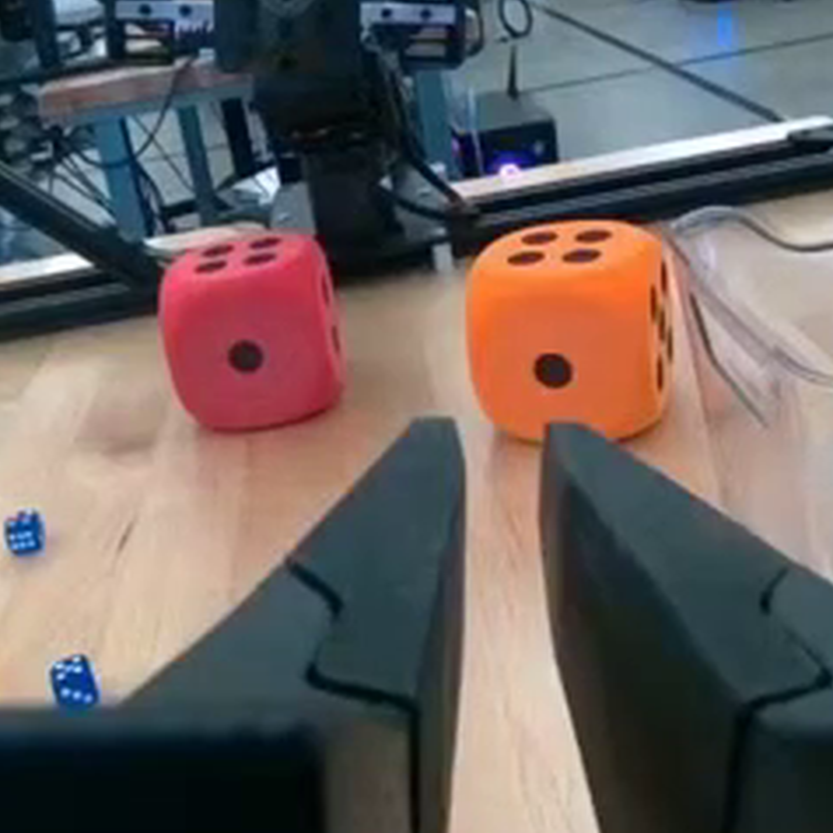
Left/right direction to push the blue die at pixel (26, 526) to the red die at pixel (250, 330): right.
In this shot, the vertical image direction of the red die at pixel (250, 330) with respect to the blue die at pixel (26, 526) is up.
